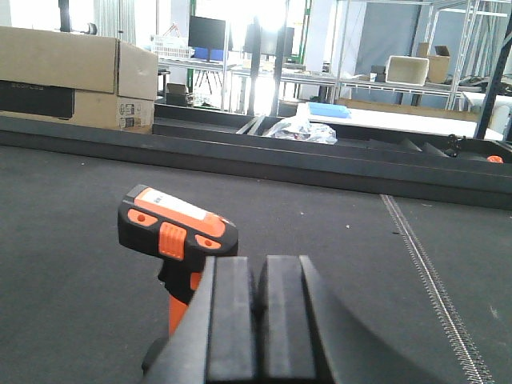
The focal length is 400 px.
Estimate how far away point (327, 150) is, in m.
1.173
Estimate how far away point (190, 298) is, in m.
0.345
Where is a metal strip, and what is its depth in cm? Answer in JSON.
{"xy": [475, 370], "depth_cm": 43.3}
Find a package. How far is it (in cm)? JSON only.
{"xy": [86, 80], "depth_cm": 99.4}
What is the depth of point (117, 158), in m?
1.021
